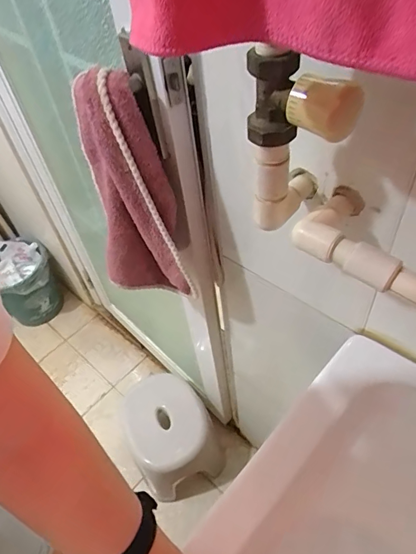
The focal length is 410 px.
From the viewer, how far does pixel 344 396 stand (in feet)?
1.577

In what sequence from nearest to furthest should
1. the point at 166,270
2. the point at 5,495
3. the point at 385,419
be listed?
1. the point at 5,495
2. the point at 385,419
3. the point at 166,270

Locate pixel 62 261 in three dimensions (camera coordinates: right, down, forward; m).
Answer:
(-0.520, -0.054, 1.476)

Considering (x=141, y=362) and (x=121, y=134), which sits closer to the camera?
(x=121, y=134)

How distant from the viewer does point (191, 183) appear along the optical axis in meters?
0.605

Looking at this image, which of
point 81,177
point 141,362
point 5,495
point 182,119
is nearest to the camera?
point 5,495

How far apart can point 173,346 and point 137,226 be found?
70.2 centimetres

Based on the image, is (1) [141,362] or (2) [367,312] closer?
(2) [367,312]

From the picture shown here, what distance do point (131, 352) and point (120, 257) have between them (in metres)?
0.924

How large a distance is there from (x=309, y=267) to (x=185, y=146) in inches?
9.14

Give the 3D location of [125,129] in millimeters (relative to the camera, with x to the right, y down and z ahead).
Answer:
(-98, -175, 490)

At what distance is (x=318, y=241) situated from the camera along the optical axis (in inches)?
15.54

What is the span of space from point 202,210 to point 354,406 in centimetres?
34.9

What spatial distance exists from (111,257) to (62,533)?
1.364 ft

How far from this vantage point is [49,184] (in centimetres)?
112.8

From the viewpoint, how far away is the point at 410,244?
0.427 meters

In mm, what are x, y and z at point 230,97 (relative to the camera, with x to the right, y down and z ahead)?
(23, -187, 428)

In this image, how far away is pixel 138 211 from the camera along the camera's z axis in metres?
0.569

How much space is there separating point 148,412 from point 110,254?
2.179ft

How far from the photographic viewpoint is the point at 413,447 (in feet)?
1.512

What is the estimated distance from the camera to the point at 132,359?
1.482 m

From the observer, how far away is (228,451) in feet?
3.968

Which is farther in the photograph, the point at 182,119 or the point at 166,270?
the point at 166,270
